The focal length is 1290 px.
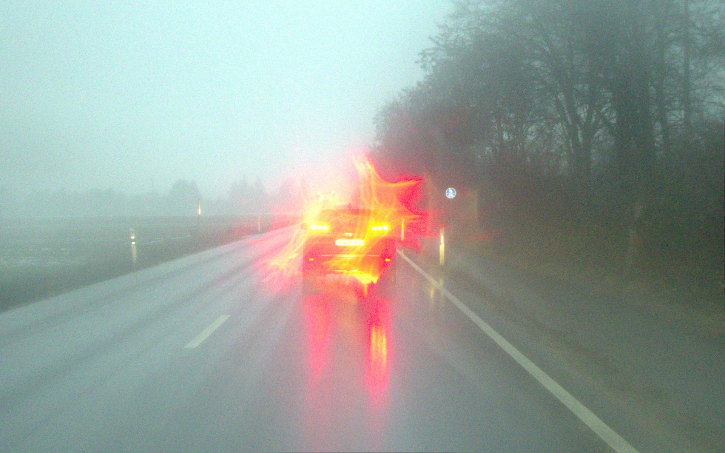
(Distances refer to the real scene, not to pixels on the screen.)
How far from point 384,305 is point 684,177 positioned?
8.26 m

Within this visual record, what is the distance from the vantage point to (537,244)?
4479cm

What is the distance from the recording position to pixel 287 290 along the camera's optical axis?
75.6 ft

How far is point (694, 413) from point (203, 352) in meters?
5.63

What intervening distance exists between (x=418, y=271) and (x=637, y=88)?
82.4 feet

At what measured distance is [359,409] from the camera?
74.4ft

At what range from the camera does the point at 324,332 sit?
23138mm

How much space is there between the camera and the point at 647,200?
28.6m

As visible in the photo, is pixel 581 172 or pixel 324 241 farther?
pixel 581 172

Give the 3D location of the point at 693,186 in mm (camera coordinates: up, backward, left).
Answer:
(746, -27433, -7069)

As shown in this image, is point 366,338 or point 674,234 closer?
point 366,338

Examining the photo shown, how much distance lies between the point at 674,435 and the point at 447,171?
67.9m

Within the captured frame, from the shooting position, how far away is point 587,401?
10.1 meters

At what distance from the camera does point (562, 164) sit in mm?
42002

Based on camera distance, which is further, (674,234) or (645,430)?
(674,234)

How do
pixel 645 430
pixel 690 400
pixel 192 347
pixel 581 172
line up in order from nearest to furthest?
1. pixel 645 430
2. pixel 690 400
3. pixel 192 347
4. pixel 581 172

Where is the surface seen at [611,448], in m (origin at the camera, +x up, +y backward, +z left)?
(-1.51, -8.70, -1.69)

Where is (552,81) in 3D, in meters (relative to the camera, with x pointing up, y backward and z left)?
(4.98, -46.20, -6.87)

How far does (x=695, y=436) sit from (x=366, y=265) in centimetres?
1398

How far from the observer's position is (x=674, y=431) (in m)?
9.45

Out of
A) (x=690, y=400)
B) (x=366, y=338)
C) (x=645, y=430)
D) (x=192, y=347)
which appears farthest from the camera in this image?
(x=366, y=338)

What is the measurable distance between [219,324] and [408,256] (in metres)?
7.38

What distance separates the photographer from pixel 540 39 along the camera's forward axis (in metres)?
43.2
